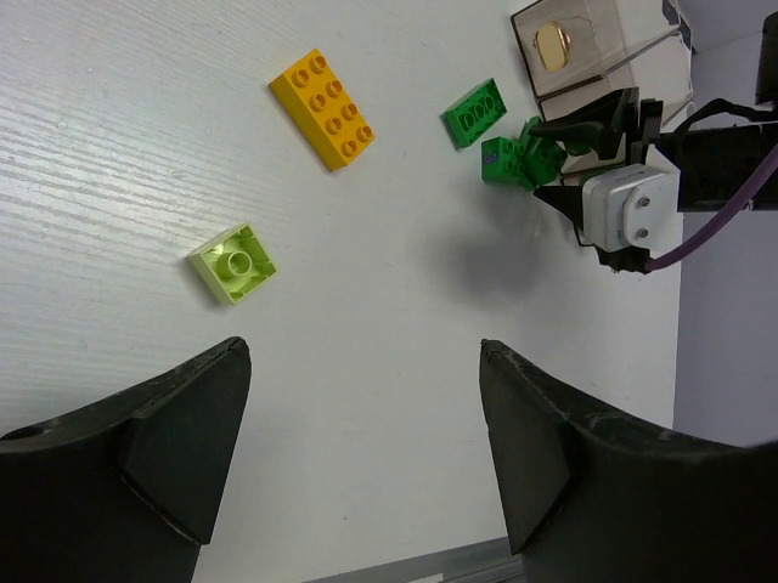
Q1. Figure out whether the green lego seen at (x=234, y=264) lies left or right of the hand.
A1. I'd say left.

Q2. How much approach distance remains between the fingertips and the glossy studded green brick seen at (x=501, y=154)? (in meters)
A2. 0.255 m forward.

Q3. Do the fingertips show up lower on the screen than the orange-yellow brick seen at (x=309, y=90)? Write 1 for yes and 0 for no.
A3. 1.

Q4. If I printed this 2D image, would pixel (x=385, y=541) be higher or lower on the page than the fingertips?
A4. In the 2D image, pixel (x=385, y=541) appears lower than the fingertips.

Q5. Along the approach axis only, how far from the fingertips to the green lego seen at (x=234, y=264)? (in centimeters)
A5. Close to 9.2 cm.

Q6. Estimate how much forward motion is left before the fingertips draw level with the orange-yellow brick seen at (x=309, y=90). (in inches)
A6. It's 7.3 in.

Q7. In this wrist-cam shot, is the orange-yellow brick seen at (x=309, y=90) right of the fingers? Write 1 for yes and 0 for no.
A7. 0

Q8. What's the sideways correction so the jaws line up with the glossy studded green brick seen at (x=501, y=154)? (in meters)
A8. I'd say 0.103 m to the right.

